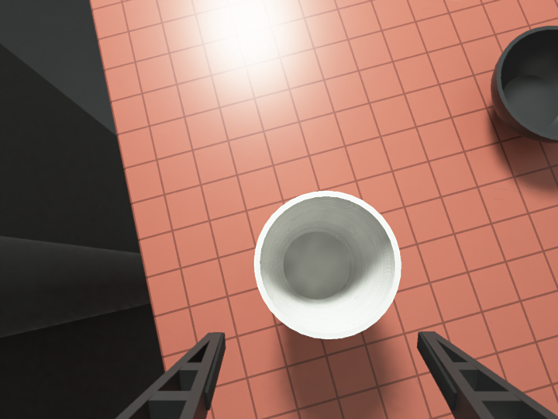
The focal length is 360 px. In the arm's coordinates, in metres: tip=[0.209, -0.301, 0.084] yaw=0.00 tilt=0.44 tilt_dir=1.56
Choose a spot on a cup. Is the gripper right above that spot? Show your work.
Cup: pixel (327, 264)
Going straight down, the gripper lands at: (305, 307)
Offset right in the image ≈ 0.018 m
Offset up in the image ≈ 0.027 m
Image right, in the arm's axes = (cos(yaw), sin(yaw)) = (cos(0.00), sin(0.00)) = (1.000, 0.000)
Image up, in the arm's axes = (-sin(yaw), cos(yaw)) = (0.000, 1.000)
Move = offset right · image right + offset up · image up = 0.018 · (1.000, 0.000) + 0.027 · (0.000, 1.000) = (0.018, 0.027) m
Goal = tip + move = (0.209, -0.301) + (0.018, 0.027) = (0.227, -0.274) m
Distance to move = √(0.018² + 0.027²) = 0.032 m
Lined up (within 0.02 m)? 0.032 ≥ 0.02, so no
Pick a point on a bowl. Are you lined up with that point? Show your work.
Bowl: pixel (528, 84)
Going straight down, the gripper lands at: (305, 307)
Offset right in the image ≈ 0.180 m
Offset up in the image ≈ 0.165 m
Image right, in the arm's axes = (cos(yaw), sin(yaw)) = (cos(0.00), sin(0.00)) = (1.000, 0.000)
Image up, in the arm's axes = (-sin(yaw), cos(yaw)) = (0.000, 1.000)
Move = offset right · image right + offset up · image up = 0.180 · (1.000, 0.000) + 0.165 · (0.000, 1.000) = (0.180, 0.165) m
Goal = tip + move = (0.209, -0.301) + (0.180, 0.165) = (0.389, -0.136) m
Distance to move = √(0.180² + 0.165²) = 0.244 m
Lined up (within 0.02 m)? 0.244 ≥ 0.02, so no
